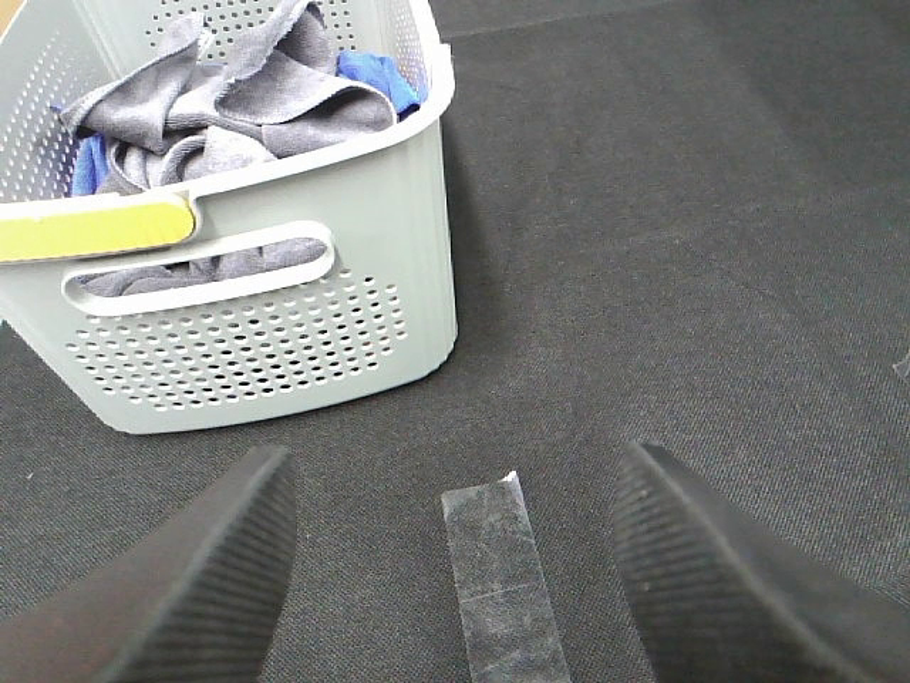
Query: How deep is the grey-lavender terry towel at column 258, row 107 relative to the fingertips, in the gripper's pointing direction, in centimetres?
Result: Approx. 38.0 cm
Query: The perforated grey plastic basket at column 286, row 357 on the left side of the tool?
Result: Yes
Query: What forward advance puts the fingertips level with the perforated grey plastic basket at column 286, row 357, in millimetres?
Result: Approx. 250 mm
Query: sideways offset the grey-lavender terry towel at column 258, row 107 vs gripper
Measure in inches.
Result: 4.8 in to the left
